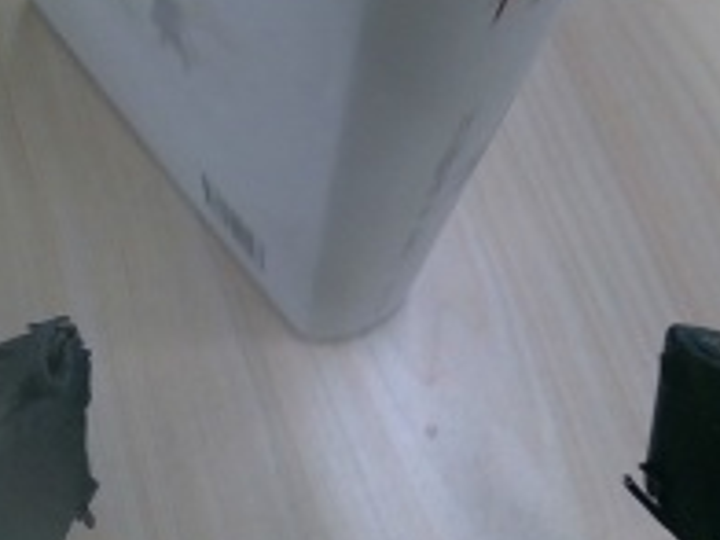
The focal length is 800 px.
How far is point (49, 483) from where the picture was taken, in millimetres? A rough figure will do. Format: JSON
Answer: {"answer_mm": 81}
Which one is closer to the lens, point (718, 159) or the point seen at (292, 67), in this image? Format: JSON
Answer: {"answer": "point seen at (292, 67)"}
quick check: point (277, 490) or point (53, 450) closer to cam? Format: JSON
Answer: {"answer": "point (53, 450)"}
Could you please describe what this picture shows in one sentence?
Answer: A blurry close-up shows a pale grey object with a rounded corner and some dark marks, resting on a light wood-look surface, with a dark, ragged-edged gripper finger at each side.
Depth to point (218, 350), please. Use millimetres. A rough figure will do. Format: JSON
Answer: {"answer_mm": 224}
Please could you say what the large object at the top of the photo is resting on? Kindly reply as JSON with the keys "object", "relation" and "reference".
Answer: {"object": "pale grey object with a rounded corner", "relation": "on", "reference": "light wood-look surface"}
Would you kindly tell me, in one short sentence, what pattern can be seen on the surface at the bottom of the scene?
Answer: It has a pale, streaky wood-grain pattern.
